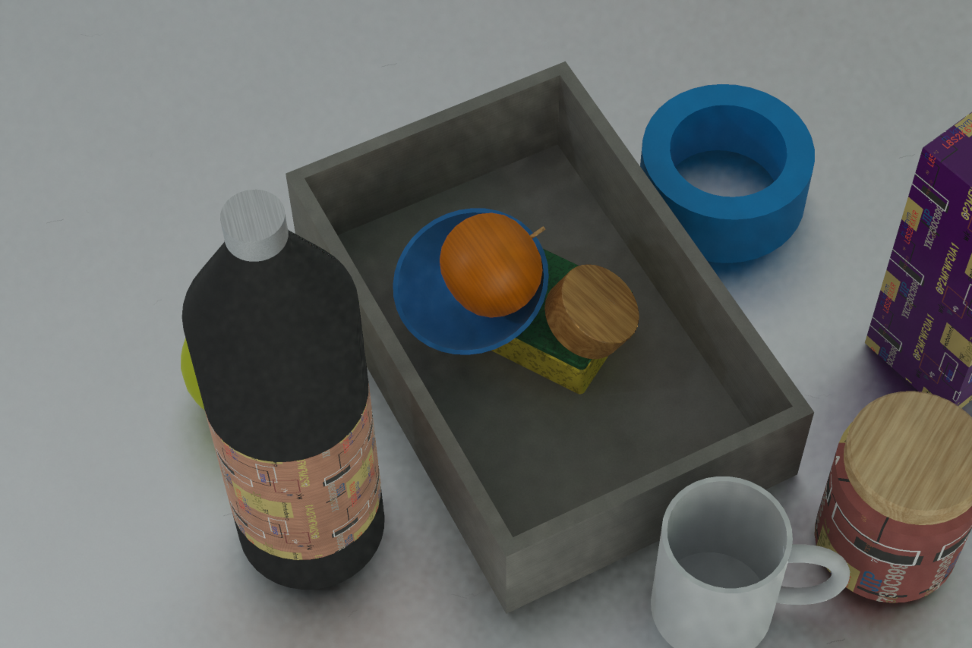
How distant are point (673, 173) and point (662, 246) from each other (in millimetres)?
62

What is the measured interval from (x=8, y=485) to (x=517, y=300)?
13.03 inches

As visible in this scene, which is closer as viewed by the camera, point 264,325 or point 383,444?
point 264,325

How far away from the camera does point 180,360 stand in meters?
1.189

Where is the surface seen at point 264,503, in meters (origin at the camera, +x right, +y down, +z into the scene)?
(-0.120, 0.097, 1.015)

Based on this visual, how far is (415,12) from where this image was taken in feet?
4.428

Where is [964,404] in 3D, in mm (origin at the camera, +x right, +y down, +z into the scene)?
(297, 50, 1162)

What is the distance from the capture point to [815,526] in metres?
1.112

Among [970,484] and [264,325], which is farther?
[970,484]

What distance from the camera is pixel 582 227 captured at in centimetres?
124.0

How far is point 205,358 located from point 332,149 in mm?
395

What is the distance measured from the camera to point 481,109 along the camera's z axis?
1.206 meters

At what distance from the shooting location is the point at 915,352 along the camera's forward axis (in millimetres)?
1148

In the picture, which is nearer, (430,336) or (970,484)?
(970,484)

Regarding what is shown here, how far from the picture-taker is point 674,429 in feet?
3.789

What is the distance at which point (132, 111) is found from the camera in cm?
130.1

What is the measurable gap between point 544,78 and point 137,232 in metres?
0.289
